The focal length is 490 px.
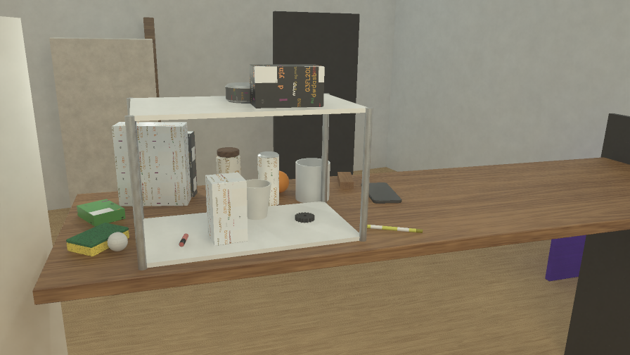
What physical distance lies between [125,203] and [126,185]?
48mm

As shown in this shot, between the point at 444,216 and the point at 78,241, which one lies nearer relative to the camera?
the point at 78,241

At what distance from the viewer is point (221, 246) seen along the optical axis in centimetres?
98.8

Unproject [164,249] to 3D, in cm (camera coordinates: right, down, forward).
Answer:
(-29.5, 14.1, 96.7)

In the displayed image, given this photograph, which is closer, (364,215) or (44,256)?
(364,215)

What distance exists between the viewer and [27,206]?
1117 millimetres

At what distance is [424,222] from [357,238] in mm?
200

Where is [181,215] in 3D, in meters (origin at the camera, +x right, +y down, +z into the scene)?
(-0.309, 0.089, 1.145)

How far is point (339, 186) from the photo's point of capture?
1.42 m

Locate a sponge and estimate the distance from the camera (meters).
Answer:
(94, 239), 0.967 meters

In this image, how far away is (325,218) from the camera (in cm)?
114.5

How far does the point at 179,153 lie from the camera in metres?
1.20

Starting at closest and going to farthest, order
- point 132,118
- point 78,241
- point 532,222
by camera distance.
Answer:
point 132,118, point 78,241, point 532,222

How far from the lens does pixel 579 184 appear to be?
1.48 m

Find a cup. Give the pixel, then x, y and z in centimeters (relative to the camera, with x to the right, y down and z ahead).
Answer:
[257, 198], at (-12.9, 4.8, 110.9)

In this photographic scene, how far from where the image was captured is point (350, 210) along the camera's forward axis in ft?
4.03

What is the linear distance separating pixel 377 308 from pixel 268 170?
1.46m

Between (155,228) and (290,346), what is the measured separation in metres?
1.25

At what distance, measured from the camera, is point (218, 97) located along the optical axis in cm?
108.2

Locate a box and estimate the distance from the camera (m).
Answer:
(286,85), 0.942 m
